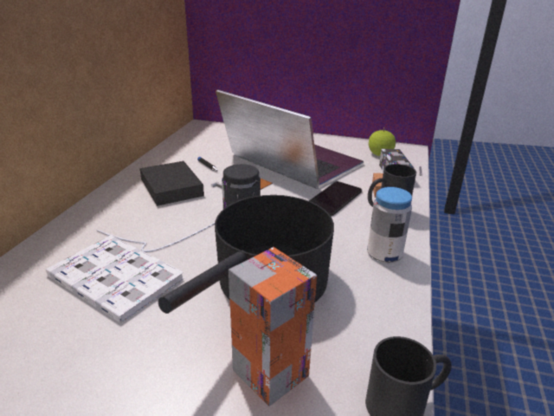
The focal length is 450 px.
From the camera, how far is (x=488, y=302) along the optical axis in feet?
5.893

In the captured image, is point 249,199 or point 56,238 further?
point 56,238

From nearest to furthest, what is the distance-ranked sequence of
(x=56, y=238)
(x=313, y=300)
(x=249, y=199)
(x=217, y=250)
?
(x=313, y=300)
(x=217, y=250)
(x=249, y=199)
(x=56, y=238)

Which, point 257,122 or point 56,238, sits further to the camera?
point 257,122

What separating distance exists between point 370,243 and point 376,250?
20mm

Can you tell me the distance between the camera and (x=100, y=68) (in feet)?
3.454

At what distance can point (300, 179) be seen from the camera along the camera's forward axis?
1.146 meters

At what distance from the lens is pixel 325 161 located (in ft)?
4.075

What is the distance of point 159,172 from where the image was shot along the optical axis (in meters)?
1.116

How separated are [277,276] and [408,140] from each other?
0.995 metres

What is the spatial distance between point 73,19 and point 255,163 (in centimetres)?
54.5

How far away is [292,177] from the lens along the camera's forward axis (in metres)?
1.166

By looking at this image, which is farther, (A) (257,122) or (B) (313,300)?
(A) (257,122)

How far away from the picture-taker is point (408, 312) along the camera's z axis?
0.742 m

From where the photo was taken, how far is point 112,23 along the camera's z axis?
1071 millimetres

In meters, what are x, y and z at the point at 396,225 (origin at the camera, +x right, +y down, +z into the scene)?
(0.215, 0.032, 0.813)

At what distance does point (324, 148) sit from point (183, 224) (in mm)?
532

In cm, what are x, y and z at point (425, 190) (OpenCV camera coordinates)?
(37.0, -4.4, 112.9)

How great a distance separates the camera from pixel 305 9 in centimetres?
130.1

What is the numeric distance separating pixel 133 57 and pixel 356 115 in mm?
667

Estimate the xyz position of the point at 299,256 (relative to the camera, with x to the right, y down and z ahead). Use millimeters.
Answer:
(34, 72, 681)

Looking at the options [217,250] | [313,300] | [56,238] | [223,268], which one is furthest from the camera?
[56,238]

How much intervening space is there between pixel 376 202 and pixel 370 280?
5.56 inches
